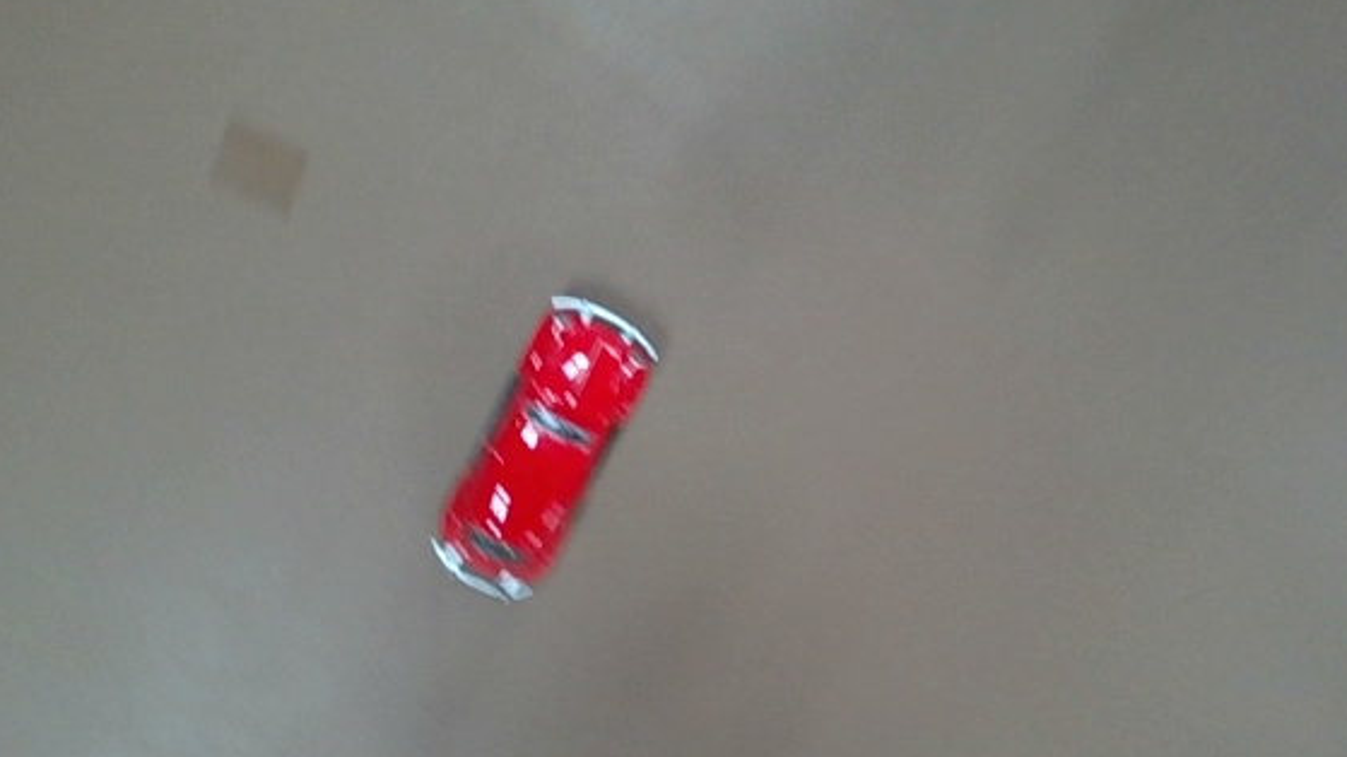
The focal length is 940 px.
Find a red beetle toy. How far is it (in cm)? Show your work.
Location: (586, 367)
Endpoints: (471, 587), (615, 314)
Size in the image = √((615 - 471)² + (587 - 314)²) = 309 px
Physical size ≈ 12.1 cm
Depth = focal length · physical size / size in the image = 940 · 12.1 / 309 = 36.8 cm
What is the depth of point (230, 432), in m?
0.354
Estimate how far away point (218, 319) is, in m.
0.344
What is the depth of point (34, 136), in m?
0.323
